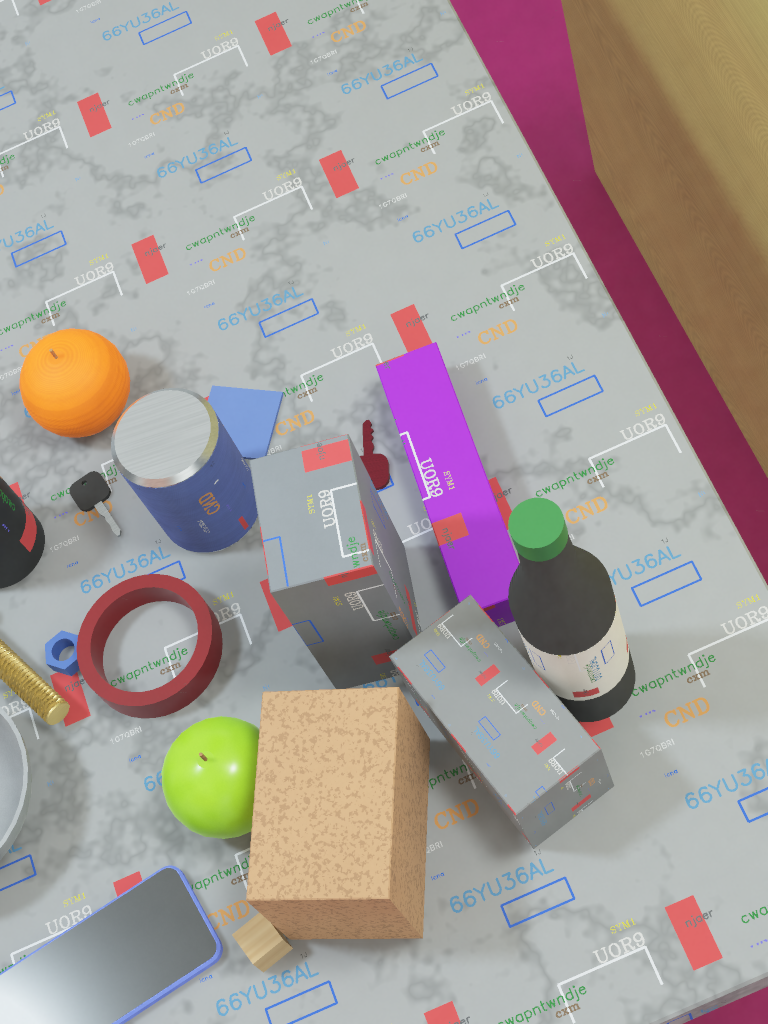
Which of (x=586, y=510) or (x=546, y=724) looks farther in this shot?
(x=586, y=510)

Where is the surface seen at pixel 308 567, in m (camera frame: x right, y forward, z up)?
(-0.044, 1.076, -0.032)

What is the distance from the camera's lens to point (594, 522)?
123.1 cm

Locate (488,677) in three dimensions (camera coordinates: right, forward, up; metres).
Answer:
(0.063, 1.120, -0.101)

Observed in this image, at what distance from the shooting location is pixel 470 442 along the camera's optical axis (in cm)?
123.6

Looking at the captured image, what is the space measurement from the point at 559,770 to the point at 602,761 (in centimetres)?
3.3

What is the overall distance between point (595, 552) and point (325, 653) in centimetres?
19.7

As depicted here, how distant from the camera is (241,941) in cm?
113.3

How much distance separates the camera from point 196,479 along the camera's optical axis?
1197 millimetres

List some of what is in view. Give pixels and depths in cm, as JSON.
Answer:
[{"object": "tile", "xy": [247, 417], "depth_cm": 132.5}, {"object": "bottle", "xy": [568, 615], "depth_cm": 103.6}]

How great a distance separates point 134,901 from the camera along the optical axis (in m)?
1.18

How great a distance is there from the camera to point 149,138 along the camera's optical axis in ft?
4.80

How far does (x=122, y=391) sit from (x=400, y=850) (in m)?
0.42

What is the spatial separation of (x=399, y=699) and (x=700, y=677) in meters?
0.20

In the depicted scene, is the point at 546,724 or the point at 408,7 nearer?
the point at 546,724

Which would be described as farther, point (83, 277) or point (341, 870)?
point (83, 277)

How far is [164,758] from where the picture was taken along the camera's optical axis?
122.4 cm

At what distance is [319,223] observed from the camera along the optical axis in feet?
4.56
